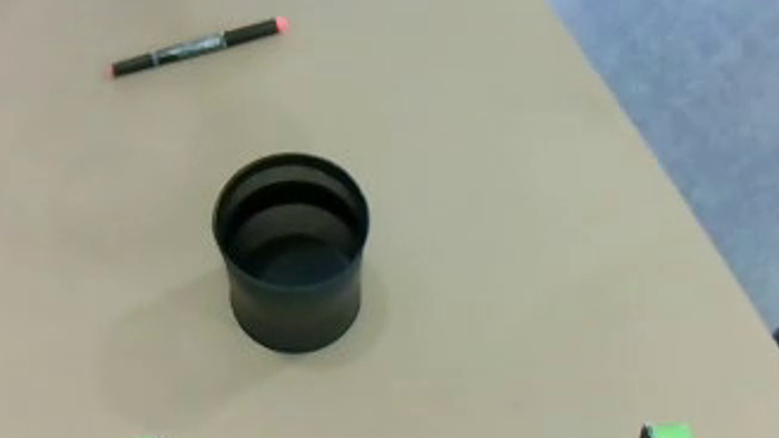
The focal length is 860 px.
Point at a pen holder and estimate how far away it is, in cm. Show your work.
Position in the image: (291, 213)
Opposite edges: (290, 155), (290, 351)
Size in the image = 351 − 155 = 196 px
True size ≈ 11.5 cm
Distance from the camera = focal length × true size / size in the image = 860 × 11.5 / 196 = 50.5 cm
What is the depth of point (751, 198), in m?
1.74
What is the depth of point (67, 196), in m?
0.56
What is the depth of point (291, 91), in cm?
61.5
